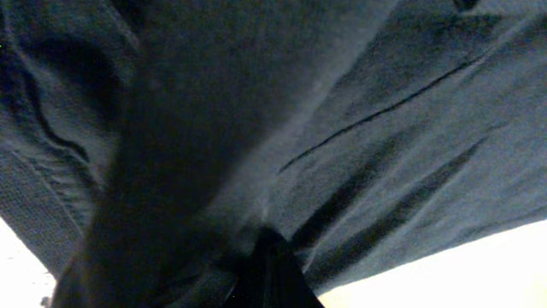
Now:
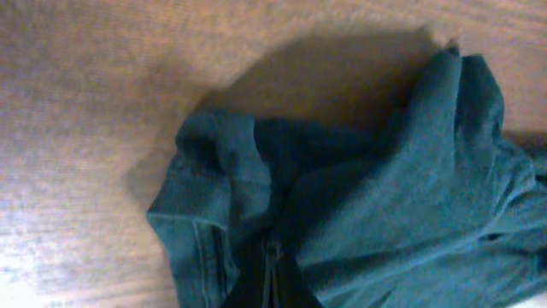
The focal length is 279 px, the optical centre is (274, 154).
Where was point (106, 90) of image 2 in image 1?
out of view
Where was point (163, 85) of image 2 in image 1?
out of view
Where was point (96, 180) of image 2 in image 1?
out of view
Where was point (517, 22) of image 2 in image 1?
out of view
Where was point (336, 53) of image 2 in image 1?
out of view
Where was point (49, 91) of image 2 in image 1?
out of view
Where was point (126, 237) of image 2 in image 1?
out of view
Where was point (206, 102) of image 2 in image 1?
out of view
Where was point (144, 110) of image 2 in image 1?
out of view
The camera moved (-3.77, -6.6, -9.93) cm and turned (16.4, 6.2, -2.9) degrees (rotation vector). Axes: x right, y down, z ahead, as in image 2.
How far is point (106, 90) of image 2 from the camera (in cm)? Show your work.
In image 1: out of view, so can't triangulate
Depth ≈ 11.0 cm
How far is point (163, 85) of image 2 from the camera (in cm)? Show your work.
In image 1: out of view, so can't triangulate
Depth ≈ 11.7 cm
